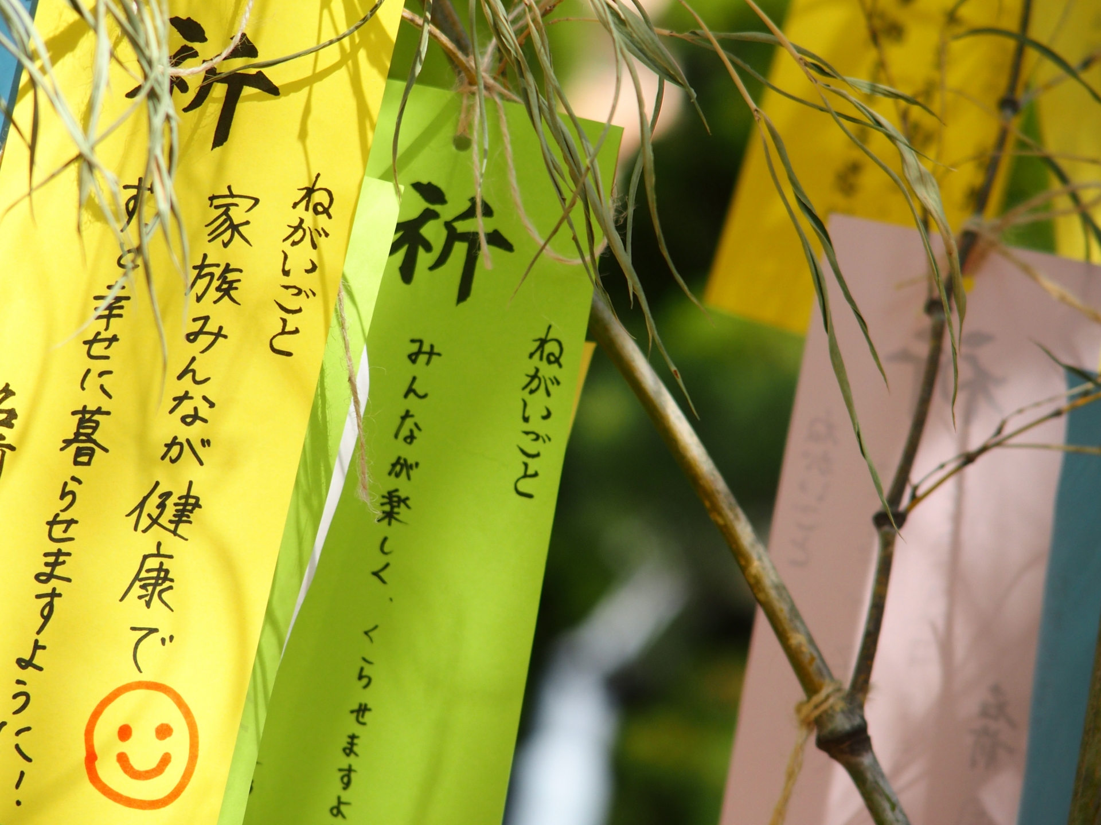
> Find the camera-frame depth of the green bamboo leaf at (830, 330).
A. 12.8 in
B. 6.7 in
A
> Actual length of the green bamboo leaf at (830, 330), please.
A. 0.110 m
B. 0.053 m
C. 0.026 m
A
